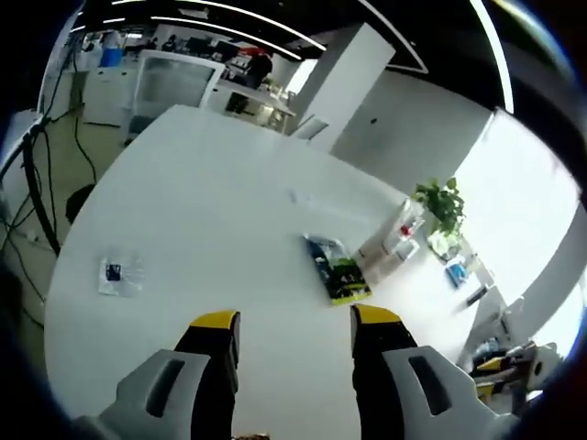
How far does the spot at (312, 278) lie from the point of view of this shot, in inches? 12.3
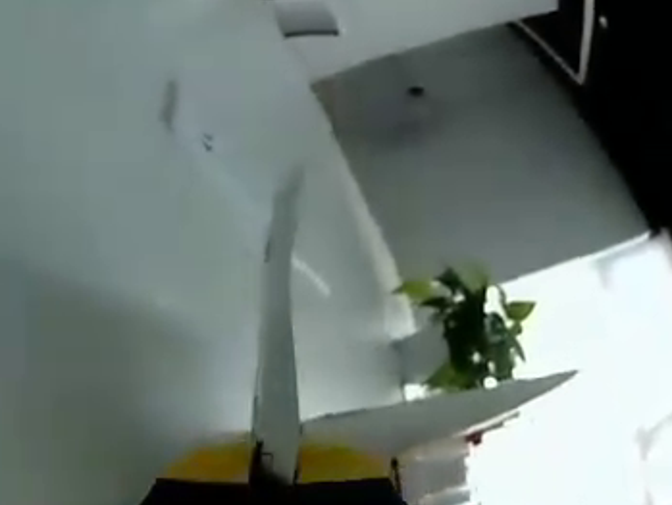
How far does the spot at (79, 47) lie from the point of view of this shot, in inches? 6.2
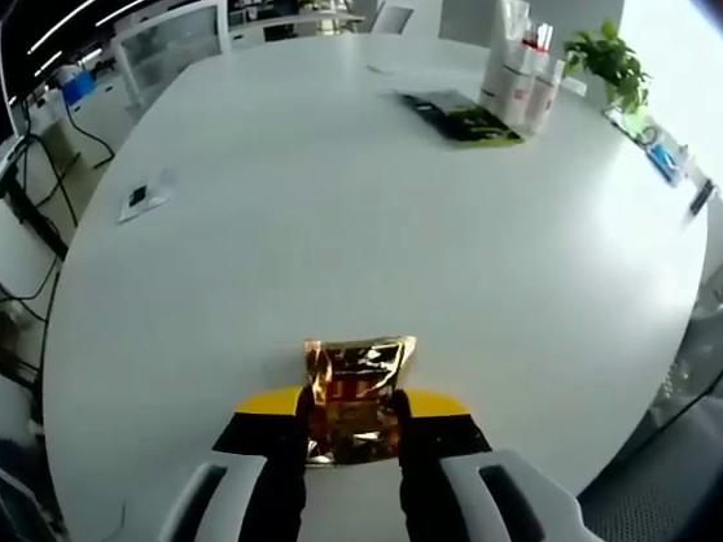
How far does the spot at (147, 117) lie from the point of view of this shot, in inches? 12.9
